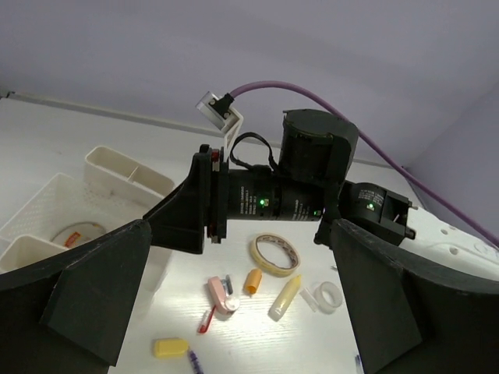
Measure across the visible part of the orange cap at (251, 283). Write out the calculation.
Physical size ≈ 4.5 cm
Opposite edges: (248, 292), (258, 268)
Size in the image = sqrt((258 - 248)^2 + (292 - 268)^2) = 26 px
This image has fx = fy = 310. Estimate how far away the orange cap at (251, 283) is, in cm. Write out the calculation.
Depth = focal length * physical size / size in the image = 310 * 4.5 / 26 = 53.7 cm
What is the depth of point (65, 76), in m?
0.653
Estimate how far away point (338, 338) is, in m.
0.543
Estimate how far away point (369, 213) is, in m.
0.296
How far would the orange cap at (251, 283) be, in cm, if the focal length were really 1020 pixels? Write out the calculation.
Depth = focal length * physical size / size in the image = 1020 * 4.5 / 26 = 176.5 cm
